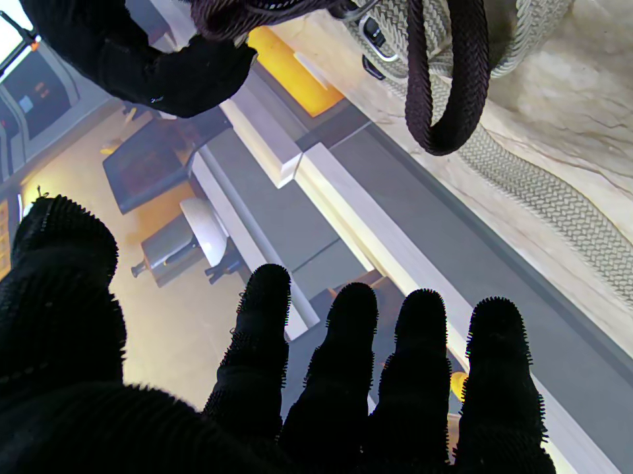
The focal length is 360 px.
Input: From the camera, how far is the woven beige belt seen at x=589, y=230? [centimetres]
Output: ~25.2cm
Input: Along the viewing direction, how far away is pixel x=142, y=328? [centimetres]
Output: ~52.1cm
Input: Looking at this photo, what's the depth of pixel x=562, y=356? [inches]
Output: ~14.7in
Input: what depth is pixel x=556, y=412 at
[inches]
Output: ~13.9in
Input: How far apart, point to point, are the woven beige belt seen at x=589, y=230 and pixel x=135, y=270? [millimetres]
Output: ~580mm
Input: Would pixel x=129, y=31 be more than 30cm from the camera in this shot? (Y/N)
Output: N
